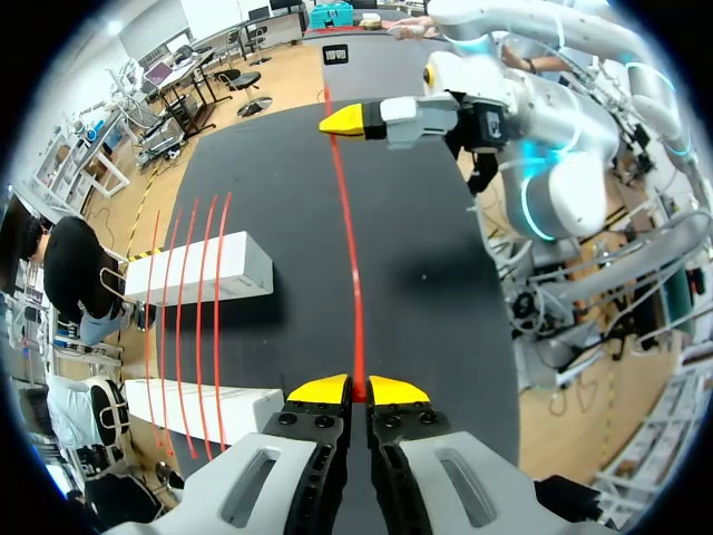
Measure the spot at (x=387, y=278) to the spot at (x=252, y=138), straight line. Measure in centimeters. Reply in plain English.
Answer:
Straight-line distance, the spot at (x=387, y=278) to the spot at (x=252, y=138): 50.1 cm.
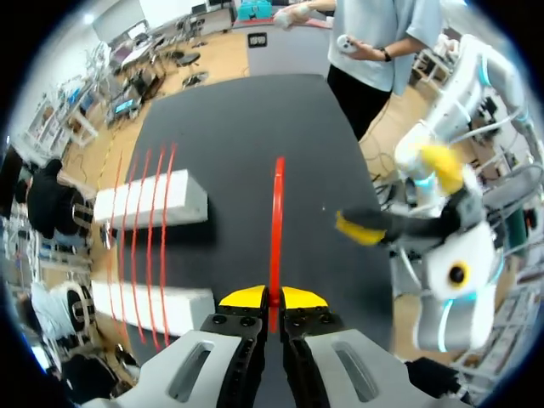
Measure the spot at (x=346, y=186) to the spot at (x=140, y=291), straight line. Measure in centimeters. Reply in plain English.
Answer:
Straight-line distance, the spot at (x=346, y=186) to the spot at (x=140, y=291): 48.5 cm.
